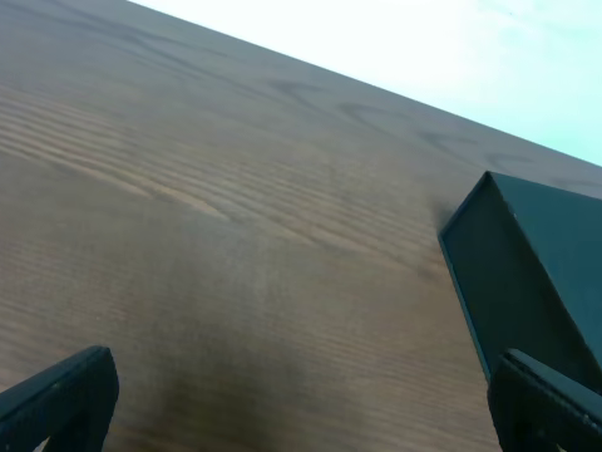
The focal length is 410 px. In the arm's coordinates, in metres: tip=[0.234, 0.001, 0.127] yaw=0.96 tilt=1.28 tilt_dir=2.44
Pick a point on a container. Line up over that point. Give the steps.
Container: at (598, 276)
Where the gripper would land: below the picture
Gap right in the picture ≈ 0.227 m
Gap up in the picture ≈ 0.129 m
Picture right, in the arm's axes = (cos(yaw), sin(yaw)) = (cos(0.96), sin(0.96)) = (0.574, 0.819)
Picture up, in the arm's axes = (-sin(yaw), cos(yaw)) = (-0.819, 0.574)
Move = gap right · picture right + gap up · picture up = 0.227 · (0.574, 0.819) + 0.129 · (-0.819, 0.574) = (0.025, 0.260) m
Target = tip + move = (0.234, 0.001) + (0.025, 0.260) = (0.259, 0.261) m
Distance to move = √(0.025² + 0.260²) = 0.261 m
Lined up already (within 0.02 m)? 0.261 ≥ 0.02, so no
